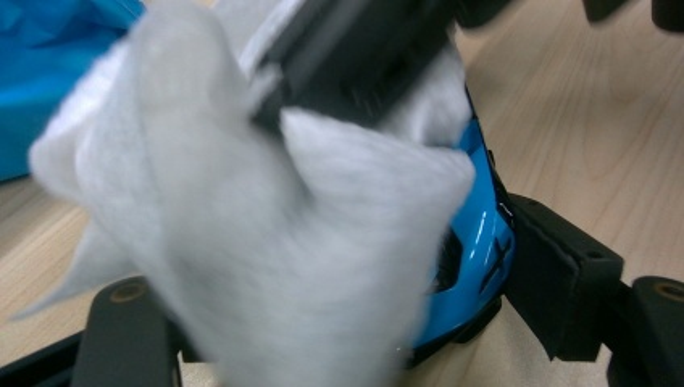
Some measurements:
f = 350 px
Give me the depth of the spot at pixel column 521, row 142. 13.0 cm
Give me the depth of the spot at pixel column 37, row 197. 11.6 cm
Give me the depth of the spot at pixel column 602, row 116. 13.6 cm
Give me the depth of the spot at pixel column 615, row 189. 12.0 cm
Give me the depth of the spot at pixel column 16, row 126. 9.9 cm
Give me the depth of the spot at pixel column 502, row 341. 9.5 cm
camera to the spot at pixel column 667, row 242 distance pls 11.0 cm
